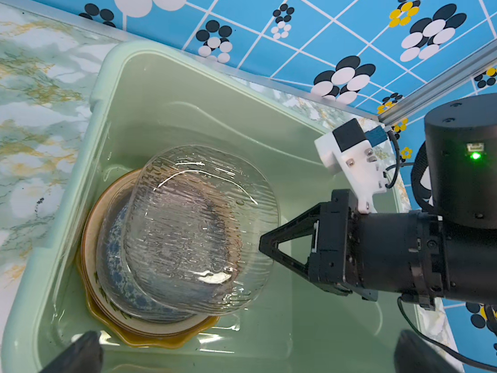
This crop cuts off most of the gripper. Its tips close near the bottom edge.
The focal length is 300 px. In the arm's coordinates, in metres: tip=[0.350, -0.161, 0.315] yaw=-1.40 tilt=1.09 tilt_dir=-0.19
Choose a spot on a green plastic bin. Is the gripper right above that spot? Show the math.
Green plastic bin: pixel (292, 359)
Going straight down, the gripper lands at: (85, 353)
Error right in the picture ≈ 0.277 m
Error up in the picture ≈ -0.008 m
Picture right, in the arm's axes = (cos(yaw), sin(yaw)) = (cos(-1.40), sin(-1.40)) = (0.170, -0.985)
Picture up, in the arm's axes = (-sin(yaw), cos(yaw)) = (0.985, 0.170)
Move = error right · picture right + error up · picture up = 0.277 · (0.170, -0.985) + (-0.008) · (0.985, 0.170) = (0.039, -0.274) m
New position = tip + move = (0.350, -0.161) + (0.039, -0.274) = (0.389, -0.435) m
Length of the move = √(0.039² + (-0.274)²) = 0.277 m
Lined up (within 0.02 m)? 0.277 ≥ 0.02, so no
